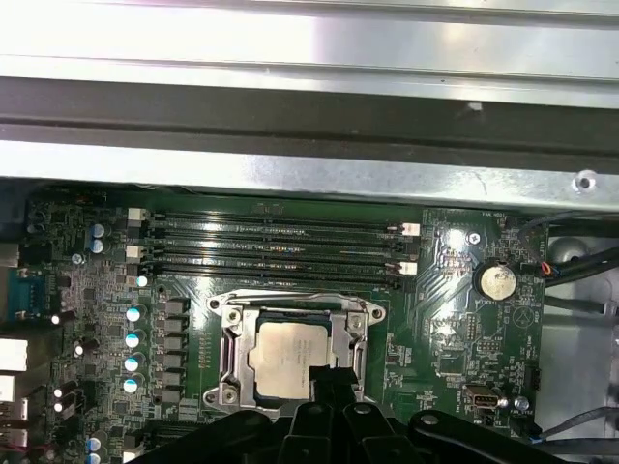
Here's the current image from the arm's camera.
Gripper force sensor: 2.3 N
Input: How much more distant from the viewpoint is pixel [564, 311] than the point at [291, 179]? I need it in inches.
Output: 6.5 inches.
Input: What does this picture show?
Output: It shows a green computer motherboard inside a metal case, with a dark gripper reaching in from the bottom edge.
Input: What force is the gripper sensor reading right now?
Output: The gripper force sensor reads 2.3 N.
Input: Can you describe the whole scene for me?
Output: A green circuit board lies inside a metal chassis, with a silver processor in its socket and long dark memory slots above it. Shiny metal rails run across the top, a round coin battery and some black cables are on the right, and connectors line the left edge. A black gripper pokes in from the bottom.
Input: What's the front-to-back distance from pixel [270, 174] to the cpu at [282, 355], relative to the camera? I need it in inches.
Output: 5.7 inches.
Input: Range to pixel [118, 106]? I need it in inches.
Output: 2.8 inches.
Input: Which is nearest the camera out of pixel [222, 335] and pixel [572, 168]?
Output: Pixel [572, 168].
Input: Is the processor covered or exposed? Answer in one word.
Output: Exposed
